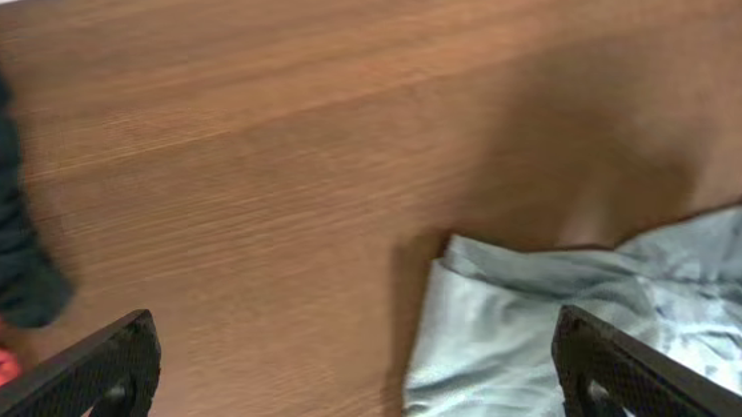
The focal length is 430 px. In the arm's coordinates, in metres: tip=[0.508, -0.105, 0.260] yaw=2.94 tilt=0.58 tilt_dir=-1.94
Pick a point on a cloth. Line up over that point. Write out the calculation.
Cloth: at (685, 288)
Going straight down, the gripper lands at: (321, 255)
Error right in the image ≈ 0.329 m
Error up in the image ≈ -0.029 m
Image right, in the arm's axes = (cos(yaw), sin(yaw)) = (cos(2.94), sin(2.94)) = (-0.980, 0.200)
Image up, in the arm's axes = (-sin(yaw), cos(yaw)) = (-0.200, -0.980)
Move = error right · image right + error up · image up = 0.329 · (-0.980, 0.200) + (-0.029) · (-0.200, -0.980) = (-0.317, 0.094) m
Target = tip + move = (0.508, -0.105) + (-0.317, 0.094) = (0.191, -0.011) m
Length of the move = √((-0.317)² + 0.094²) = 0.331 m
Lined up to begin with (within 0.02 m)? 0.331 ≥ 0.02, so no
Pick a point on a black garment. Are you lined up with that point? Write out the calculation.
Black garment: at (1, 277)
Going straight down, the gripper lands at: (321, 255)
Error right in the image ≈ -0.229 m
Error up in the image ≈ -0.017 m
Image right, in the arm's axes = (cos(yaw), sin(yaw)) = (cos(2.94), sin(2.94)) = (-0.980, 0.200)
Image up, in the arm's axes = (-sin(yaw), cos(yaw)) = (-0.200, -0.980)
Move = error right · image right + error up · image up = -0.229 · (-0.980, 0.200) + (-0.017) · (-0.200, -0.980) = (0.228, -0.029) m
Target = tip + move = (0.508, -0.105) + (0.228, -0.029) = (0.736, -0.134) m
Length of the move = √(0.228² + (-0.029)²) = 0.230 m
Lined up (within 0.02 m)? 0.230 ≥ 0.02, so no
